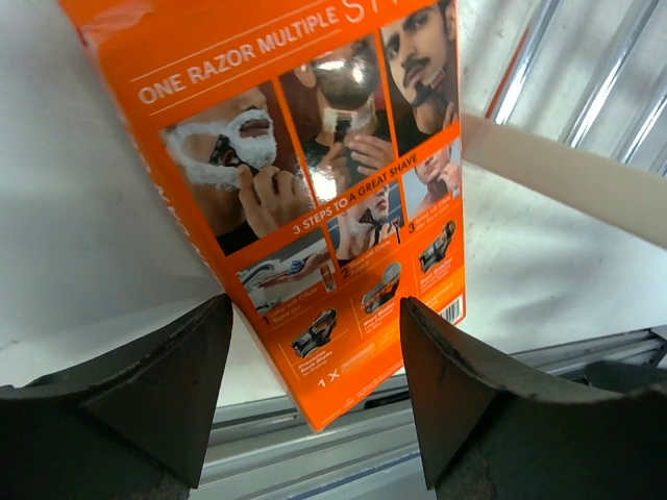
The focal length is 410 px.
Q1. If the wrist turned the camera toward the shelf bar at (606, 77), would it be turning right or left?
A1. right

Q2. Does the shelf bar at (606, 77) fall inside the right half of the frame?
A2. yes

